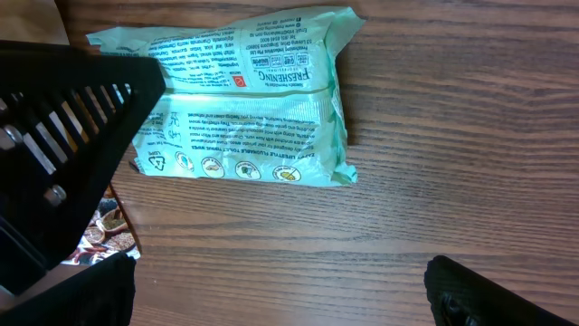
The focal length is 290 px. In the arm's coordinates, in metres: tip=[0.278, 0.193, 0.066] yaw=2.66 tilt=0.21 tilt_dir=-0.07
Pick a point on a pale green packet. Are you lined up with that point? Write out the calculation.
Pale green packet: at (245, 109)
Going straight down, the gripper lands at: (306, 189)
Gap right in the image ≈ -0.027 m
Gap up in the image ≈ 0.035 m
Image right, in the arm's axes = (cos(yaw), sin(yaw)) = (cos(2.66), sin(2.66)) = (-0.886, 0.463)
Image up, in the arm's axes = (-sin(yaw), cos(yaw)) = (-0.463, -0.886)
Move = gap right · image right + gap up · image up = -0.027 · (-0.886, 0.463) + 0.035 · (-0.463, -0.886) = (0.008, -0.044) m
New position = tip + move = (0.278, 0.193) + (0.008, -0.044) = (0.286, 0.149) m
Distance to move = √(0.008² + (-0.044)²) = 0.045 m
Lined up (within 0.02 m)? 0.045 ≥ 0.02, so no
